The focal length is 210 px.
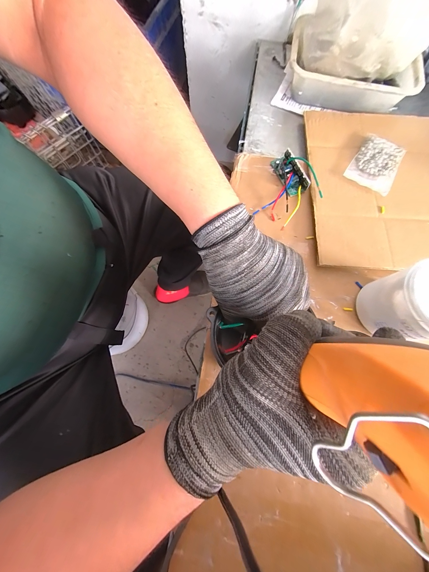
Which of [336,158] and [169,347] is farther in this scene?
[169,347]

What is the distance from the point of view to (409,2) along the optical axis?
0.956ft

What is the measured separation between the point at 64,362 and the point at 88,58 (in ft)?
1.22

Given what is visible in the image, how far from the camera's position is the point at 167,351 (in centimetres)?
83.8

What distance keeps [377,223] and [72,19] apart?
17.36 inches

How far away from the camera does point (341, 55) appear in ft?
1.19

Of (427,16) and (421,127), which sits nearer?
(427,16)

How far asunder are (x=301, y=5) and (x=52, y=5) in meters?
0.59

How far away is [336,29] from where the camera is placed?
33.4cm

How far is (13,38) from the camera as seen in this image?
17.7 cm

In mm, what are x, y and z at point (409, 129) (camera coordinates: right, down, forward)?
(377, -301, 412)

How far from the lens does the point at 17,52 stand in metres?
0.19

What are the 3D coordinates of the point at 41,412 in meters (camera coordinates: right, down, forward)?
(-0.268, 0.195, 0.331)

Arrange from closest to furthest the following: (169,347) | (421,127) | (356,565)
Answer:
1. (356,565)
2. (421,127)
3. (169,347)

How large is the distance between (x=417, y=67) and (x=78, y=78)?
586mm

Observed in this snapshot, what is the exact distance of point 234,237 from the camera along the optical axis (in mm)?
196

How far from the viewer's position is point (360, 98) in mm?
418

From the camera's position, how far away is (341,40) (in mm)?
340

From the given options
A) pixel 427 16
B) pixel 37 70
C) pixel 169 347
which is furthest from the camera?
pixel 169 347

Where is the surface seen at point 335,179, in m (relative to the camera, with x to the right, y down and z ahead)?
(0.216, -0.190, 0.380)

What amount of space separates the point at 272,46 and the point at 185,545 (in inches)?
36.23

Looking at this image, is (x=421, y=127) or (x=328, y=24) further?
(x=421, y=127)

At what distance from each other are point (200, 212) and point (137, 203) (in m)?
0.30
